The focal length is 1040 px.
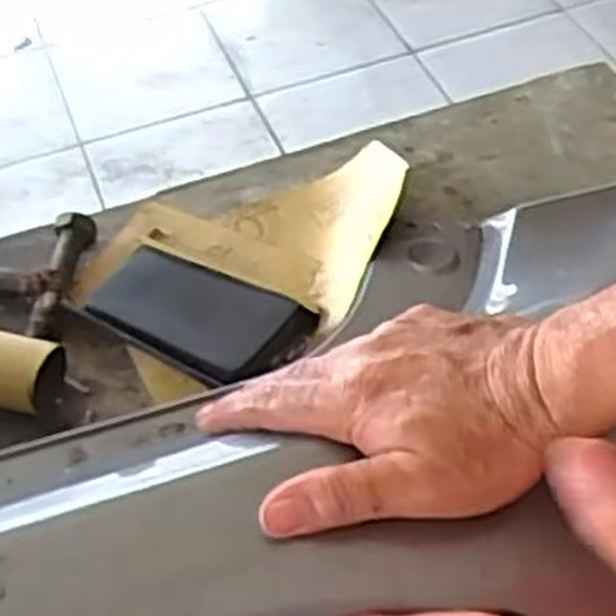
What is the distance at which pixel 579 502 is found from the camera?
0.35m

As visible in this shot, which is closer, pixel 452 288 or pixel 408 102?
pixel 452 288

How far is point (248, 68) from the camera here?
1750 mm

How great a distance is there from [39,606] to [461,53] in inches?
60.27

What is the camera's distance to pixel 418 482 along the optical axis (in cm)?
41.5

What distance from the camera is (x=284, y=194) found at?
73.4 centimetres

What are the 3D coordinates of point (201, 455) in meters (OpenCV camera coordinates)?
(-0.047, 0.064, 0.457)

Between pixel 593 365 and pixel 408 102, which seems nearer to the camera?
pixel 593 365

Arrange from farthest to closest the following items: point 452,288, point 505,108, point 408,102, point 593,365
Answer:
point 408,102
point 505,108
point 452,288
point 593,365

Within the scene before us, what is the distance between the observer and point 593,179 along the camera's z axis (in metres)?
0.73

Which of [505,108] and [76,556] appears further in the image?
[505,108]

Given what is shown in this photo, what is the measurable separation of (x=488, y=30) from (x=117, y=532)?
155.5 centimetres

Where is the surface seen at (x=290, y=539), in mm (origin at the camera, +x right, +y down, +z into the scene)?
(-7, 92, 421)

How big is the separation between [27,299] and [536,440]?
0.38 meters

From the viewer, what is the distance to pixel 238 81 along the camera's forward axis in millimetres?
1719

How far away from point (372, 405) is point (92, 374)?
0.26 metres

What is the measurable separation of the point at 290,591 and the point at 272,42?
1.49 meters

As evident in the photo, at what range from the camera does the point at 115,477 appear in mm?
448

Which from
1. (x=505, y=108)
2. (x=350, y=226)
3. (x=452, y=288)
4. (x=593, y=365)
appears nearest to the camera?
(x=593, y=365)

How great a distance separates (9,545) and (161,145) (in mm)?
1272

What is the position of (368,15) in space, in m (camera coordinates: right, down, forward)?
(0.106, -0.515, 1.810)

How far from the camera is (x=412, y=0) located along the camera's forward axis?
1876mm

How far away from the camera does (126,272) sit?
667mm
